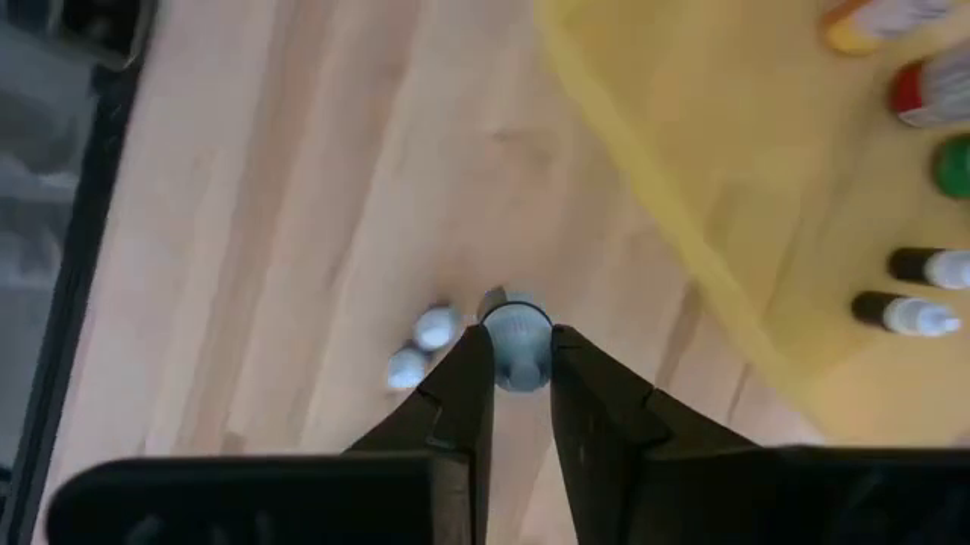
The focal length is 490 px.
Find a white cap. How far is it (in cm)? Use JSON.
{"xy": [435, 327], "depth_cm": 22.9}
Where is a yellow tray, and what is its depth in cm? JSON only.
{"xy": [773, 161], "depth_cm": 25.4}
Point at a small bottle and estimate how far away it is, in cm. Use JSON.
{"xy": [911, 317], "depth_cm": 22.0}
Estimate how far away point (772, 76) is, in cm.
25.1
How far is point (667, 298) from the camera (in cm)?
26.3
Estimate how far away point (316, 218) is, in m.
0.269
